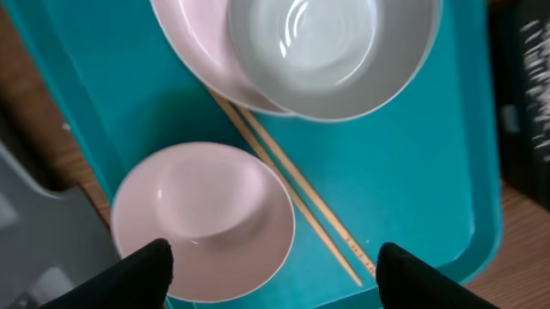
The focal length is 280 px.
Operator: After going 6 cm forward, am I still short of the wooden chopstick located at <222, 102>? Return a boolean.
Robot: True
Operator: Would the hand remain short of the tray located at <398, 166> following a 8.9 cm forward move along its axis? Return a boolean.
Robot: True
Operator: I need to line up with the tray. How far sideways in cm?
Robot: Right 10.4 cm.
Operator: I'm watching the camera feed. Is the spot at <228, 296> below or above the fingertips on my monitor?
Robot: Below.
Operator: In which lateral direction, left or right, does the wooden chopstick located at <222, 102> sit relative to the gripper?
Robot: Left.
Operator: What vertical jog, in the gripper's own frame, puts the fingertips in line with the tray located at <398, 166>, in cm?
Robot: Down 4.0 cm.
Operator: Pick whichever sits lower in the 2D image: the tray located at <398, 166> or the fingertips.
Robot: The fingertips.
